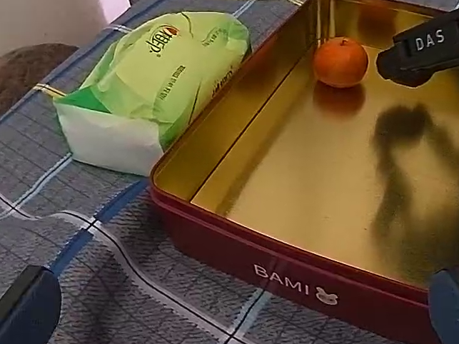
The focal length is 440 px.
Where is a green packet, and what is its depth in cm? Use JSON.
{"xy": [155, 77], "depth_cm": 26.7}
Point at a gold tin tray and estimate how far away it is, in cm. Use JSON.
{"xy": [397, 183], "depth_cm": 25.9}
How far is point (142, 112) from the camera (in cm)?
25.2
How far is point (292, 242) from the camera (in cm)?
24.0
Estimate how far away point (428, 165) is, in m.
0.266
